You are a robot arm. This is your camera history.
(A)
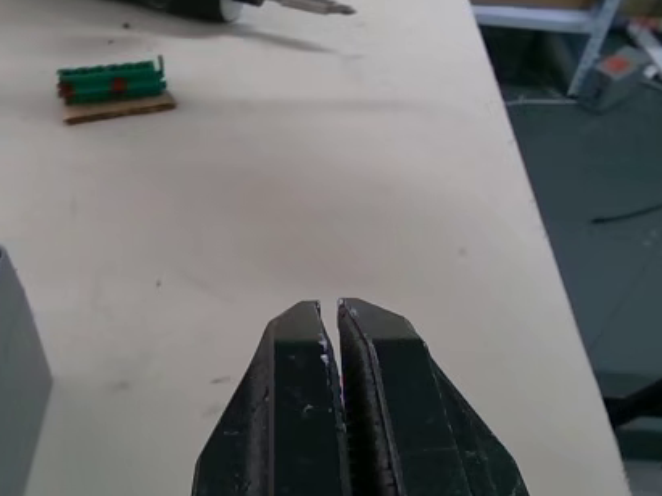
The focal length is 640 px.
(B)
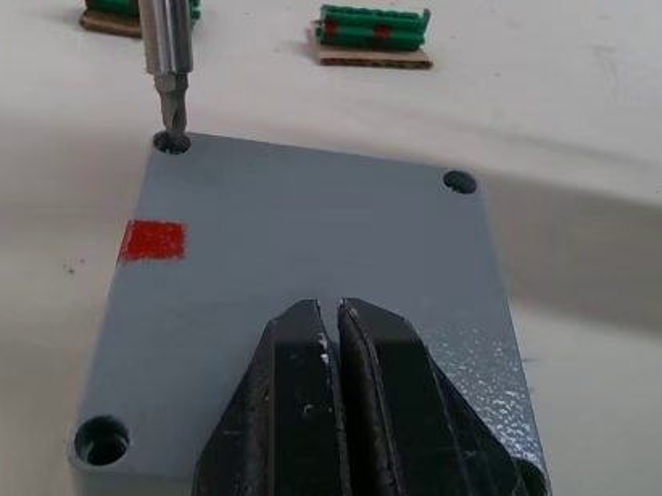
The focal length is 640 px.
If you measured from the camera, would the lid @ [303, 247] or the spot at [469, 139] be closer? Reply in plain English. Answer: Looking at the lid @ [303, 247] and the spot at [469, 139], what sits nearer the lens is the lid @ [303, 247].
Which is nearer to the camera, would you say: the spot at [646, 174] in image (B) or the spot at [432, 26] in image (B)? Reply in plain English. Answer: For the spot at [646, 174] in image (B) versus the spot at [432, 26] in image (B), closer to the camera is the spot at [646, 174] in image (B).
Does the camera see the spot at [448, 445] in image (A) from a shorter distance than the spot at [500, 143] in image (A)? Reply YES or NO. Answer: YES
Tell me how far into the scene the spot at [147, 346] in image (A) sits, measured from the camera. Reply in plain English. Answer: Relative to the camera, the spot at [147, 346] in image (A) sits at a depth of 19.9 centimetres.
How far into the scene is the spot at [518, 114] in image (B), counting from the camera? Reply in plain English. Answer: The distance between the camera and the spot at [518, 114] in image (B) comes out to 27.4 centimetres.
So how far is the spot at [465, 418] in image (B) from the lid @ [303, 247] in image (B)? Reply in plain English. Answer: The spot at [465, 418] in image (B) and the lid @ [303, 247] in image (B) are 5.3 centimetres apart.
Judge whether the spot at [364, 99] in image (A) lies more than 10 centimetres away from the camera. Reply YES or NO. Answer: YES
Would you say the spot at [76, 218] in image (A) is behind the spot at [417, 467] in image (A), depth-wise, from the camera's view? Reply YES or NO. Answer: YES
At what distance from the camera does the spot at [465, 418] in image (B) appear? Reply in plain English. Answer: The spot at [465, 418] in image (B) has a depth from the camera of 7.2 centimetres.
